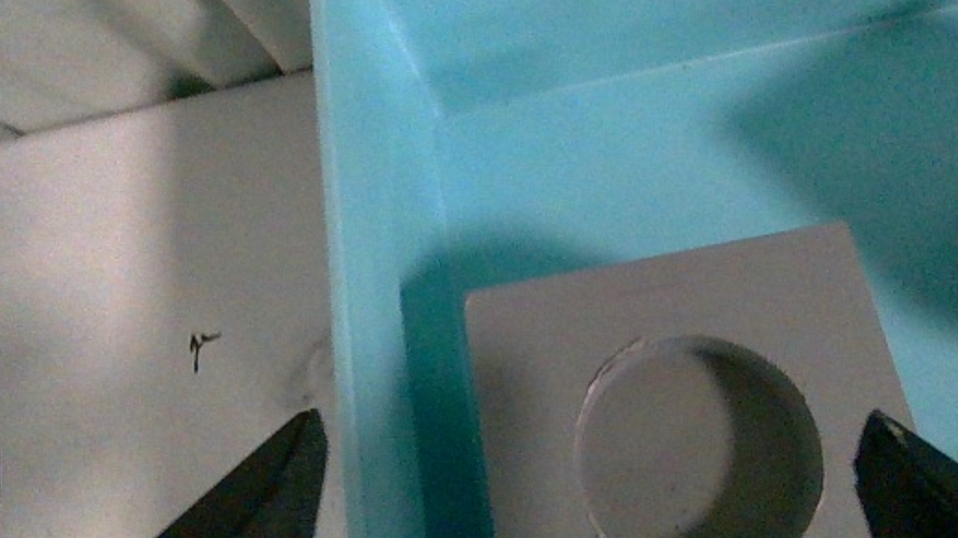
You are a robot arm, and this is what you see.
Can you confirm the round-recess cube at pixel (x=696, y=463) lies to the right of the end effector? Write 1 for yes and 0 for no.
1
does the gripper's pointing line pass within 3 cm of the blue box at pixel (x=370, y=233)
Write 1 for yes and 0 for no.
0
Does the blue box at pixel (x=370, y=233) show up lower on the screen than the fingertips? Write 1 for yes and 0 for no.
0
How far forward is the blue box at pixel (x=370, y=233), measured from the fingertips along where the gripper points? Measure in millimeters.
84 mm
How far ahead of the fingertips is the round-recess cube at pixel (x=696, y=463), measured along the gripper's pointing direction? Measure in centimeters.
4.0 cm
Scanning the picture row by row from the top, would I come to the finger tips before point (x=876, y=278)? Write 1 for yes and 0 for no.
0
